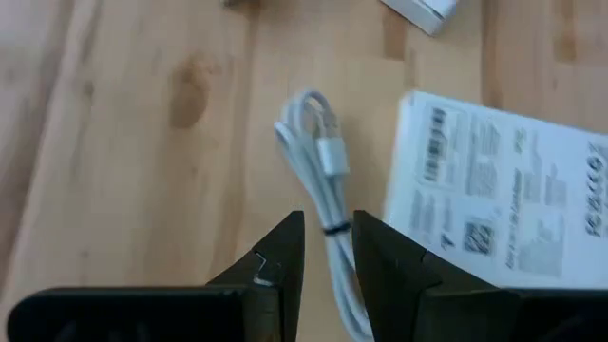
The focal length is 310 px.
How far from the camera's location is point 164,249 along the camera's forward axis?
0.469 ft

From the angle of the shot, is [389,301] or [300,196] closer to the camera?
[389,301]

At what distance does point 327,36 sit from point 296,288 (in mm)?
139

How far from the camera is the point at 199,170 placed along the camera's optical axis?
0.150 m

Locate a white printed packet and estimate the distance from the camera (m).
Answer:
[494, 199], 0.146 m

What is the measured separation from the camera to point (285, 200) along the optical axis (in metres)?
0.152

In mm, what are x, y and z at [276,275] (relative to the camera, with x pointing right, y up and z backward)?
(-6, -21, -62)

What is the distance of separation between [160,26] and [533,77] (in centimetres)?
21.1

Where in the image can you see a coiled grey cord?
[318,142]

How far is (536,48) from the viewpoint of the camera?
0.180 m

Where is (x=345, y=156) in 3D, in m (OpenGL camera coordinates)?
(0.018, 0.008, -0.144)

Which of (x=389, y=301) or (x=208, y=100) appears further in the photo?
(x=208, y=100)

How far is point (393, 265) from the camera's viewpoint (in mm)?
71

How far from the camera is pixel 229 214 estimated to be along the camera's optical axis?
148 millimetres

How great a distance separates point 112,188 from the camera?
0.146 meters

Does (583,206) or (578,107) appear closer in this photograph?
(583,206)

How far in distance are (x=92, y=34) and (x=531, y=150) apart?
0.231m

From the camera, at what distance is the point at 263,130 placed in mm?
157

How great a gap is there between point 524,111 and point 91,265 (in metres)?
0.237
